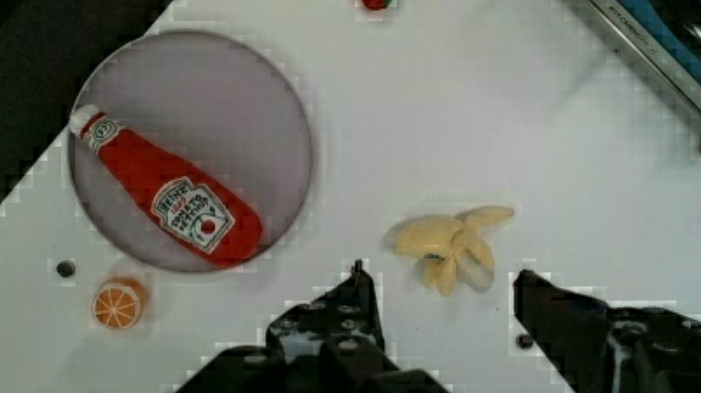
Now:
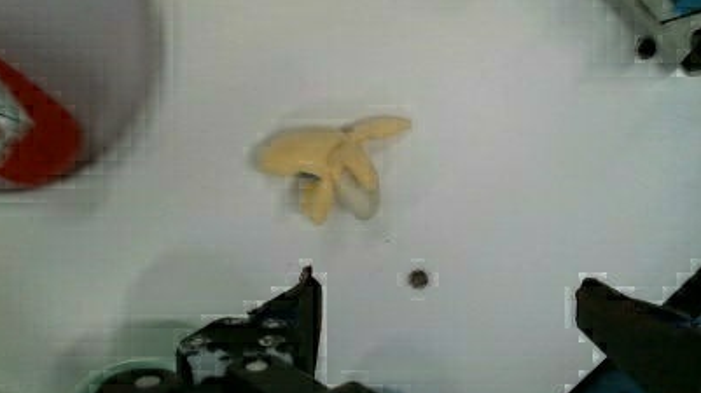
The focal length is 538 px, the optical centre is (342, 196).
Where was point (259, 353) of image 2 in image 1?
on the gripper
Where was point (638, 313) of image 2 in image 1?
on the gripper
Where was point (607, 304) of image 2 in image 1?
on the gripper
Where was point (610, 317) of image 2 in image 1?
on the gripper
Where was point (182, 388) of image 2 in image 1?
on the gripper
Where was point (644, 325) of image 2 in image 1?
on the gripper
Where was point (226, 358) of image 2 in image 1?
on the gripper
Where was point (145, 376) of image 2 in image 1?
on the gripper
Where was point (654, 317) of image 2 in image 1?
on the gripper
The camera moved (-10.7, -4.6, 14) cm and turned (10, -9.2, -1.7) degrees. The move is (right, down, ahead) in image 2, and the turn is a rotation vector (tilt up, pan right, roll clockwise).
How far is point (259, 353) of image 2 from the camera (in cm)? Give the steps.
Same point in image 1: it moves with the camera, so can't triangulate
Depth ≈ 10.5 cm
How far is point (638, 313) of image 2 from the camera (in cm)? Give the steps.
Same point in image 1: it moves with the camera, so can't triangulate
Depth ≈ 13.5 cm
